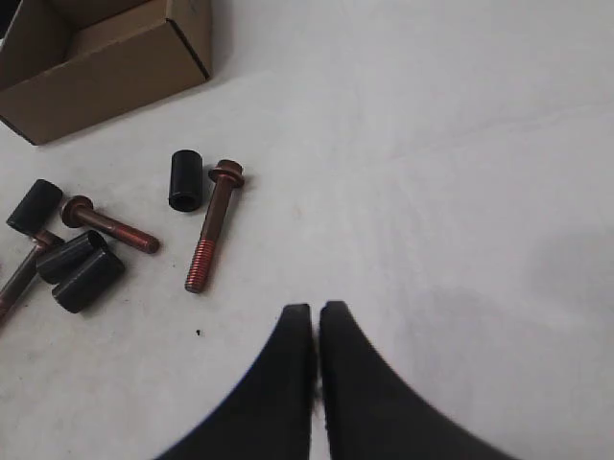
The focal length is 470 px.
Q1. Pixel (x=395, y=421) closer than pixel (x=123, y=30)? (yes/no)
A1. yes

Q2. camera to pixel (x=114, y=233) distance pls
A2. 264 millimeters

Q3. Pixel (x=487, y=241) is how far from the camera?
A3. 199 millimeters

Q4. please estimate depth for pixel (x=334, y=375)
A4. 95 millimeters

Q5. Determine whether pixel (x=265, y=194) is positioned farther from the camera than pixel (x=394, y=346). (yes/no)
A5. yes

